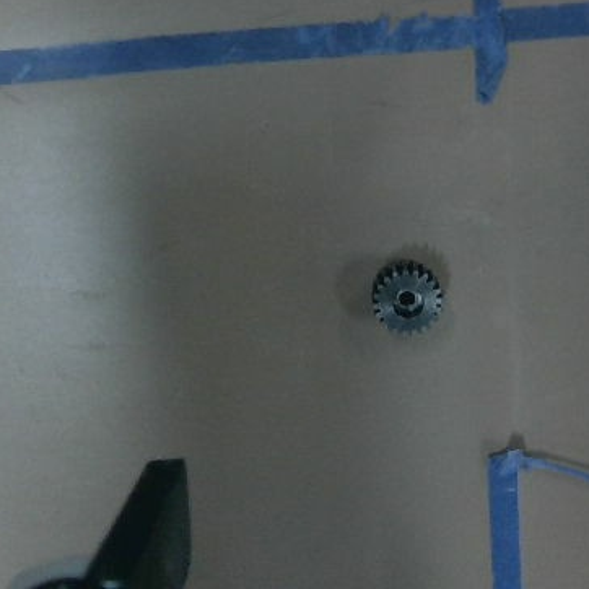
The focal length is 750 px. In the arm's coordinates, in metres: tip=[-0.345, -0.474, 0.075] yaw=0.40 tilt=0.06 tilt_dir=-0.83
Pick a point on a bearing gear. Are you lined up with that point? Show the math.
Bearing gear: pixel (405, 288)
Where the gripper would land: (389, 334)
Error right in the image ≈ 0.005 m
Error up in the image ≈ 0.017 m
Image right, in the arm's axes = (cos(yaw), sin(yaw)) = (cos(0.40), sin(0.40)) = (0.921, 0.389)
Image up, in the arm's axes = (-sin(yaw), cos(yaw)) = (-0.389, 0.921)
Move = error right × image right + error up × image up = 0.005 × (0.921, 0.389) + 0.017 × (-0.389, 0.921) = (-0.002, 0.018) m
Goal = tip + move = (-0.345, -0.474) + (-0.002, 0.018) = (-0.347, -0.456) m
Length of the move = √((-0.002)² + 0.018²) = 0.018 m
Lined up (within 0.02 m)? 0.018 < 0.02, so yes
